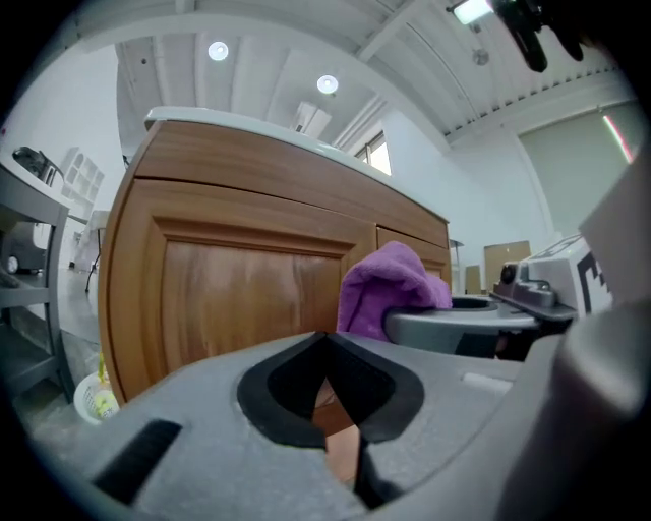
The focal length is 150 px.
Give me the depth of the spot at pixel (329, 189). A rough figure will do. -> 7 in.
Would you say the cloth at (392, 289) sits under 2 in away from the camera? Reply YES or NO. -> NO.
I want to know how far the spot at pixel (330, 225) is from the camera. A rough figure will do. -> 6 in.
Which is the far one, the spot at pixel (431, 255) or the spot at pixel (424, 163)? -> The spot at pixel (424, 163).
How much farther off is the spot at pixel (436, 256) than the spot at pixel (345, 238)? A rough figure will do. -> 5 in.
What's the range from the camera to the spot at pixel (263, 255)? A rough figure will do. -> 5 in.
